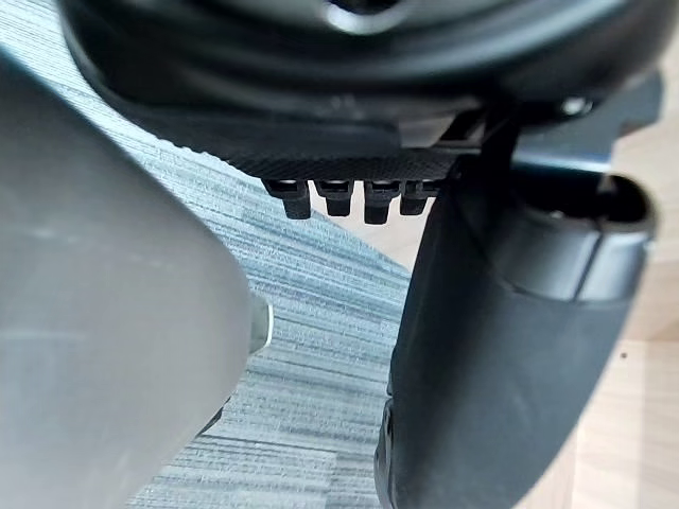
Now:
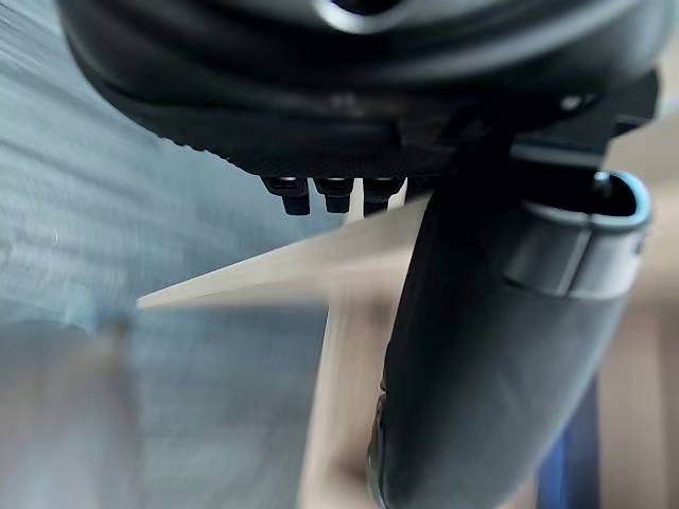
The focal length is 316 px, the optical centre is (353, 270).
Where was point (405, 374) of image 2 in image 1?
on the gripper
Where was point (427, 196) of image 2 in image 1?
on the gripper
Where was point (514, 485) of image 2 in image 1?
on the gripper
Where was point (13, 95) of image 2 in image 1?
hidden
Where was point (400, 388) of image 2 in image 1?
on the gripper
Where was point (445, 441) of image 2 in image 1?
on the gripper
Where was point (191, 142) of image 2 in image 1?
on the gripper
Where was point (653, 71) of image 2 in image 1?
on the gripper
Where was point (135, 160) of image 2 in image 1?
hidden
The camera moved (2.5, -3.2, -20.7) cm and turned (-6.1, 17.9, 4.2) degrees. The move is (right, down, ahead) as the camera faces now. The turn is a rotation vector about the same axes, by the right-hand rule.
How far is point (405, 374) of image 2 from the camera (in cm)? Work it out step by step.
Same point in image 1: it moves with the camera, so can't triangulate
Depth by eye ≈ 6.4 cm
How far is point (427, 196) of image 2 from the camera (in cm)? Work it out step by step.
Same point in image 1: it moves with the camera, so can't triangulate
Depth by eye ≈ 8.4 cm
